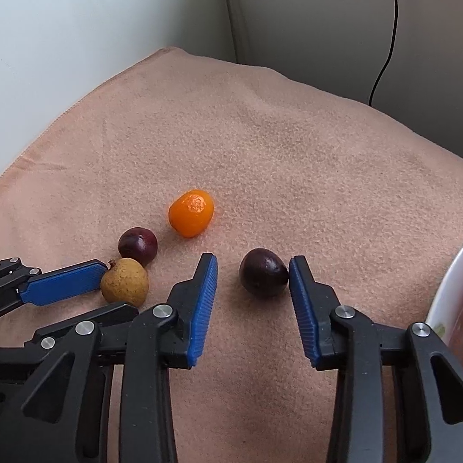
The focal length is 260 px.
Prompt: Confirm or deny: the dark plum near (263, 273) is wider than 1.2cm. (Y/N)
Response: Y

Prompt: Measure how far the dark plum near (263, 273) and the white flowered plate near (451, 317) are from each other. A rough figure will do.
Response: About 10cm.

